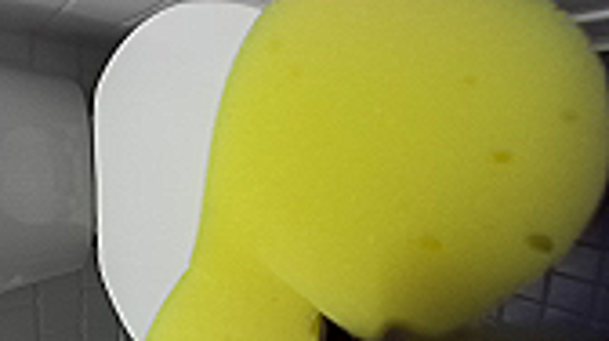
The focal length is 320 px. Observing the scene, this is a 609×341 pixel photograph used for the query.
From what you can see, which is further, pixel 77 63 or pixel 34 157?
pixel 77 63

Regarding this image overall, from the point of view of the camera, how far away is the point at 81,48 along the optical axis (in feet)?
2.043

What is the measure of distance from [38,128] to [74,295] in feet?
1.395

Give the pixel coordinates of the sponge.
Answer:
(407, 183)

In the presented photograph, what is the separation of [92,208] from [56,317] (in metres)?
0.332

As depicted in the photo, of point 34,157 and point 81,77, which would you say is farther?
point 81,77

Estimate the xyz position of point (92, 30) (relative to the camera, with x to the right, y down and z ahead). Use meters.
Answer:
(-0.364, -0.255, 0.563)

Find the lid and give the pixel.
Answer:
(154,165)

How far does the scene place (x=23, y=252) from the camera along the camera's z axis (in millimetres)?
498

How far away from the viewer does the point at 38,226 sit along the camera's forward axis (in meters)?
0.507

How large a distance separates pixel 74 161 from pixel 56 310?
388 mm

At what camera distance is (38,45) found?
569 mm

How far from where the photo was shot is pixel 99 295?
76.8cm

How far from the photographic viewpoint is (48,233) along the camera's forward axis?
52.0 centimetres

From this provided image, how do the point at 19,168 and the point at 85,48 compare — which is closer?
the point at 19,168

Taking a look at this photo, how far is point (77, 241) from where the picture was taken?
55.6cm

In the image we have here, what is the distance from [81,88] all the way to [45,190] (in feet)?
0.626

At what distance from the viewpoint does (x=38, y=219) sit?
50.6cm

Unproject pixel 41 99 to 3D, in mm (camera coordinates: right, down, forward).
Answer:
(-417, -121, 515)
